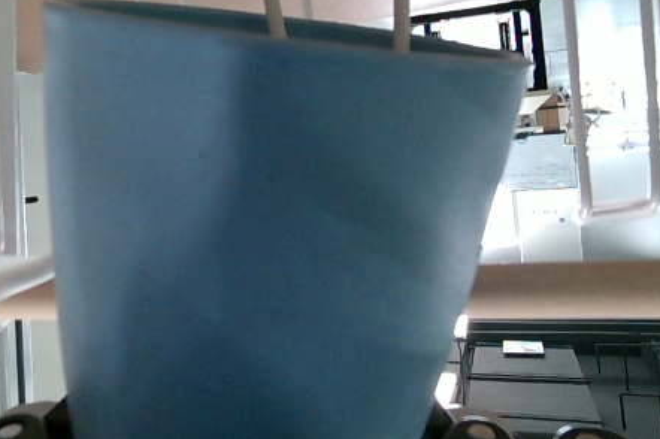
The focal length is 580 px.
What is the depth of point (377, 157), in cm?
8.6
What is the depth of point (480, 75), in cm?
8.4
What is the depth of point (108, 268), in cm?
9.3
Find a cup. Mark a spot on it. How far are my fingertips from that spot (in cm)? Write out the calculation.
Where the fingertips would meet: pixel (262, 359), depth ~ 16.4 cm
Cup: pixel (266, 269), depth ~ 8.9 cm
Forward = object depth - fingertip depth = 8.9 - 16.4 = -7.5 cm
Right of the fingertips ~ 0.5 cm
Down from the fingertips ~ -4.2 cm
Total distance = sqrt(forward**2 + right**2 + down**2) = sqrt((-7.5)**2 + 0.5**2 + (-4.2)**2) = 8.6 cm
